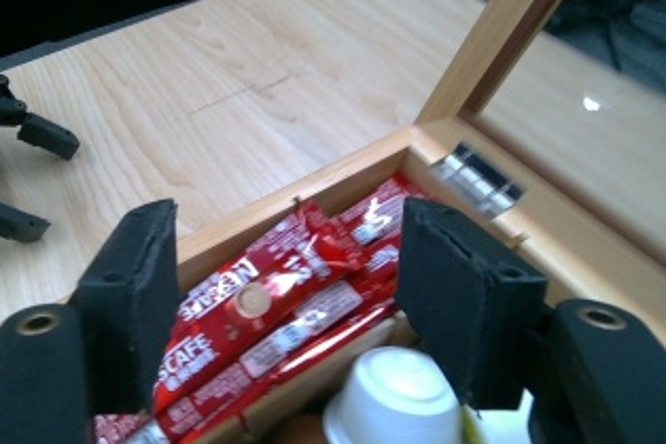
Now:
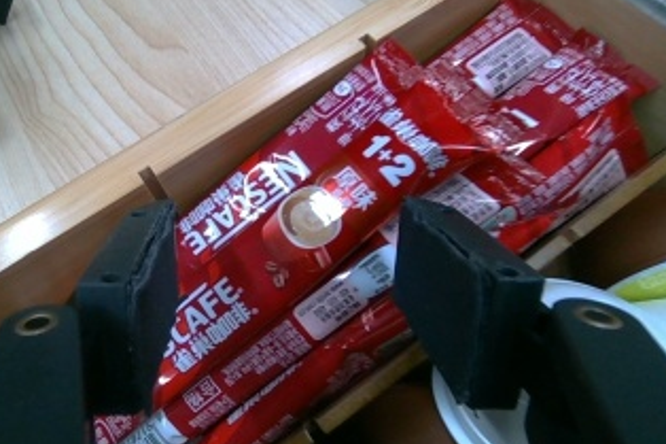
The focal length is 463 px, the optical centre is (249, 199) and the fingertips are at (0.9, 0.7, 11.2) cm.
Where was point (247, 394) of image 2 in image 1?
[209, 411]
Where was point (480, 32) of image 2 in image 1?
[373, 197]
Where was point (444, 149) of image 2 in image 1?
[328, 265]
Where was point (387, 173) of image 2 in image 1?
[296, 277]
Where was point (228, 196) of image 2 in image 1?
[208, 286]
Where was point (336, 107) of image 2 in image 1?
[276, 237]
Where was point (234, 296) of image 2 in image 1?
[206, 344]
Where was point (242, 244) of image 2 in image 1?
[213, 314]
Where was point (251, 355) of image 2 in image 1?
[213, 385]
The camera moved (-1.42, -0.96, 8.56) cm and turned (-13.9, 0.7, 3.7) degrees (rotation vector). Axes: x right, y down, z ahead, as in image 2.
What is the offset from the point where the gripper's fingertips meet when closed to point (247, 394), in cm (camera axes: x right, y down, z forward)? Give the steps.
Same point in image 1: (209, 411)
Lens distortion: small
Corrected for the turn = (209, 411) rotated by (13.9, -0.7, -3.7) degrees = (216, 289)
Shift in y = 289 - 394 = -105 px
Pixels from centre = 289 - 199 = 90 px
Depth = (focal length · move down - pixels from centre · move ahead) / shift = (463 · (-0.96) - 90 · 8.56) / (-105) = (-444.48 - 770.4) / (-105) = -1214.88 / (-105) = 11.6 cm
Right of the camera = (x - centre x) · depth / focal length = (247 - 249) · 11.6 / 463 = -0.1 cm
Down from the camera = (y - centre y) · depth / focal length = (394 - 199) · 11.6 / 463 = 4.9 cm
Offset = (right, down, depth) - fingertips = (-0.1, 4.9, 11.6) - (0.9, 0.7, 11.2) = (-1.0, 4.2, 0.4) cm
Between the fingers? no
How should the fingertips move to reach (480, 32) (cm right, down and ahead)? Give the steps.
Same point in image 1: (373, 197)
Lens distortion: small
Corrected for the turn = (373, 197) rotated by (13.9, -0.7, -3.7) degrees = (367, 74)
Shift in x = 367 - 480 = -113 px
Pixels from centre = 367 - 249 = 118 px
Depth = (focal length · move right - pixels from centre · move ahead) / shift = (463 · (-1.42) - 118 · 8.56) / (-113) = (-657.46 - 1010.08) / (-113) = -1667.54 / (-113) = 14.8 cm
Right of the camera = (x - centre x) · depth / focal length = (480 - 249) · 14.8 / 463 = 7.4 cm
Down from the camera = (y - centre y) · depth / focal length = (32 - 199) · 14.8 / 463 = -5.3 cm
Offset = (right, down, depth) - fingertips = (7.4, -5.3, 14.8) - (0.9, 0.7, 11.2) = (6.5, -6.0, 3.6) cm
Between the fingers? no
